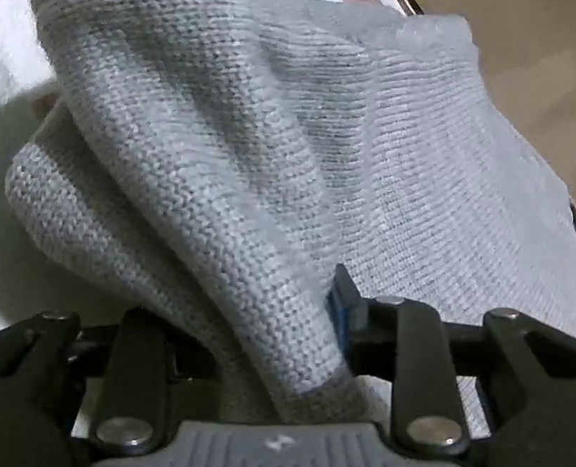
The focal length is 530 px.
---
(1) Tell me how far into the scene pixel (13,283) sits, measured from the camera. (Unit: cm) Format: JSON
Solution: {"estimate_cm": 15.1}
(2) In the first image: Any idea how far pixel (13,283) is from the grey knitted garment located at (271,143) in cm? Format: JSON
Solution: {"estimate_cm": 10.3}
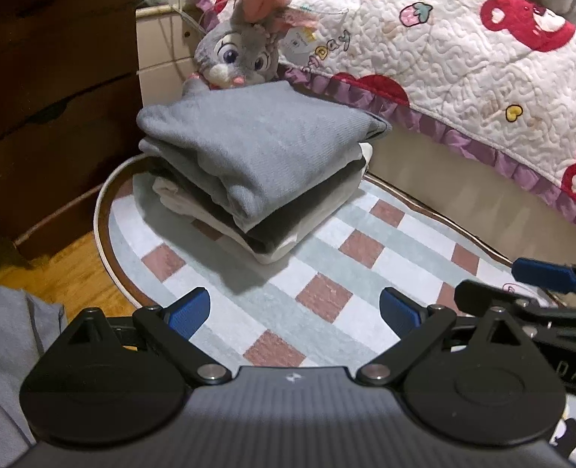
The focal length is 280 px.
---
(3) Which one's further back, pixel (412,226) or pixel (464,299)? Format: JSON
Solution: {"estimate": "pixel (412,226)"}
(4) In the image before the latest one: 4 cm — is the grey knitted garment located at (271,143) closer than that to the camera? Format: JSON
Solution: {"estimate": false}
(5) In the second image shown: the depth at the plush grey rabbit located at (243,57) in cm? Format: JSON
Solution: {"estimate_cm": 52.7}
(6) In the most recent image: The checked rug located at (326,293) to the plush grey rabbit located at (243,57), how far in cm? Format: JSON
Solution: {"estimate_cm": 51.6}
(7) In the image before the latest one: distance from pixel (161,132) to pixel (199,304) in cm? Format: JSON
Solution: {"estimate_cm": 3.3}
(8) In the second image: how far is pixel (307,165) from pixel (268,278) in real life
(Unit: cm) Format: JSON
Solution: {"estimate_cm": 20.1}
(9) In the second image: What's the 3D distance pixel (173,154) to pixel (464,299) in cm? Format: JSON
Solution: {"estimate_cm": 35.6}
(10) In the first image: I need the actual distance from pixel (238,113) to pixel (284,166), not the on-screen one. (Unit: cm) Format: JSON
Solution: {"estimate_cm": 1.4}
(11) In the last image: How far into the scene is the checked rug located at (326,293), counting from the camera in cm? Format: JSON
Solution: {"estimate_cm": 43.9}
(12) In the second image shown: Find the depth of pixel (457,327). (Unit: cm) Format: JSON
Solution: {"estimate_cm": 8.1}
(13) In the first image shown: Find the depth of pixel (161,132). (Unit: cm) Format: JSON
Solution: {"estimate_cm": 9.0}
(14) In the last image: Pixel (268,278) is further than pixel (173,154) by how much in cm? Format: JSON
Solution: {"estimate_cm": 10.6}
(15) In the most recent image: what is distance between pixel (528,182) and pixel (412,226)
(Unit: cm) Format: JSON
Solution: {"estimate_cm": 28.9}
